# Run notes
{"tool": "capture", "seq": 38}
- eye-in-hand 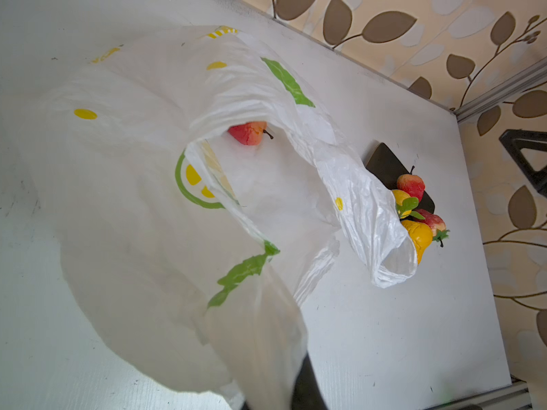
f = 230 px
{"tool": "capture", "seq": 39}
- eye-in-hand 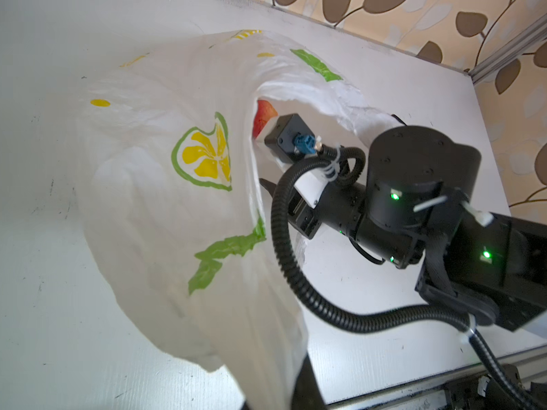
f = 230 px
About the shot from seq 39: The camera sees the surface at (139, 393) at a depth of 27.9 cm.
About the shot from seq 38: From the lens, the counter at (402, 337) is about 41.6 cm away.
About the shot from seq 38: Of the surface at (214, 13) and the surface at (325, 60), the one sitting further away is the surface at (325, 60).
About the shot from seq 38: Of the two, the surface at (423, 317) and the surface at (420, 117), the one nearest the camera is the surface at (423, 317).
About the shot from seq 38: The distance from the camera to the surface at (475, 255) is 56.9 cm.
